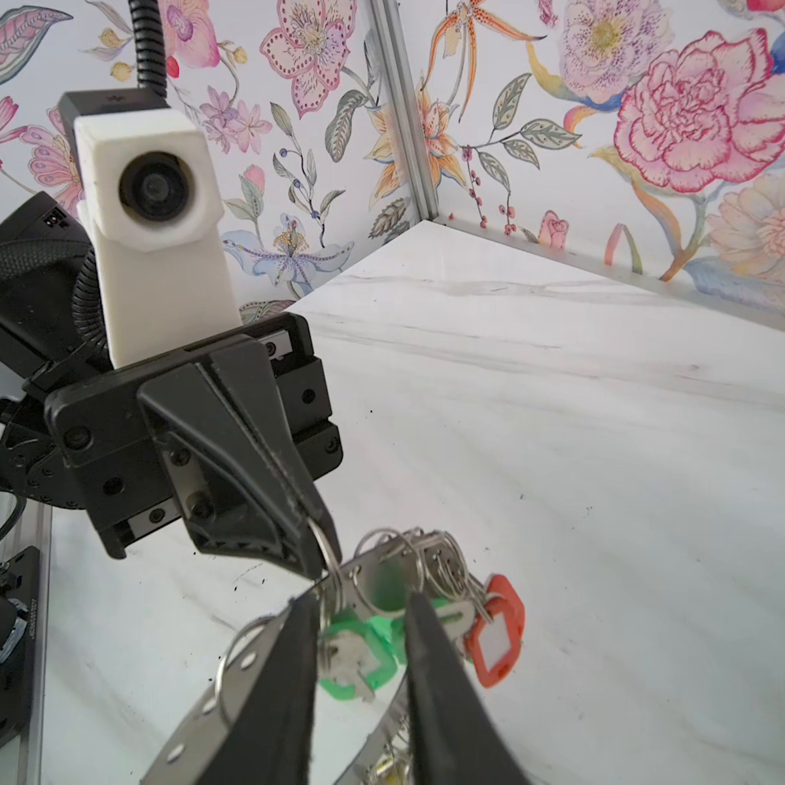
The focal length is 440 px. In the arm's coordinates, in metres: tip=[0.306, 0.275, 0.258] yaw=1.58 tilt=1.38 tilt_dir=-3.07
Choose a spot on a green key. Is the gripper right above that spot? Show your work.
Green key: pixel (351, 662)
Where the gripper would land: (373, 654)
Gap right in the picture ≈ -0.007 m
Gap up in the picture ≈ 0.000 m
Picture right, in the arm's axes = (cos(yaw), sin(yaw)) = (cos(1.58), sin(1.58)) = (-0.009, 1.000)
Picture up, in the arm's axes = (-sin(yaw), cos(yaw)) = (-1.000, -0.009)
Move = gap right × picture right + gap up × picture up = -0.007 × (-0.009, 1.000) + 0.000 × (-1.000, -0.009) = (0.000, -0.007) m
Goal = tip + move = (0.306, 0.275) + (0.000, -0.007) = (0.306, 0.268) m
Length of the move = √(0.000² + (-0.007)²) = 0.007 m
Lined up (within 0.02 m)? 0.007 < 0.02, so yes
